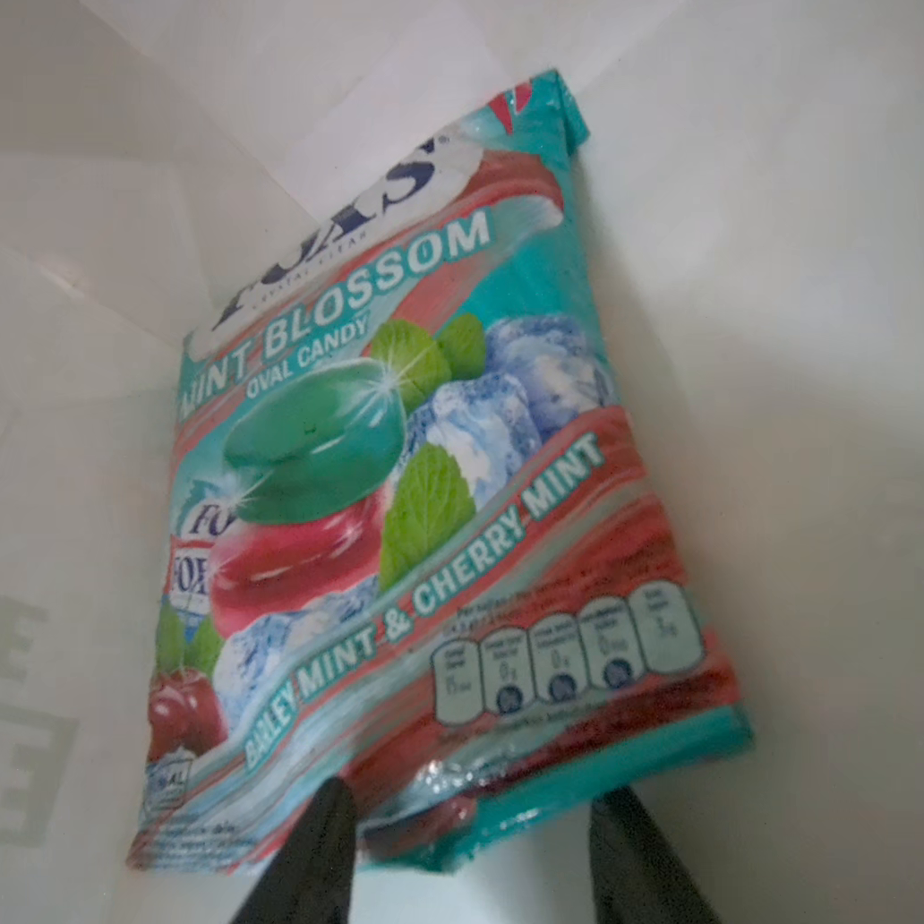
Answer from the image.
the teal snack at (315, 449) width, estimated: 0.031 metres
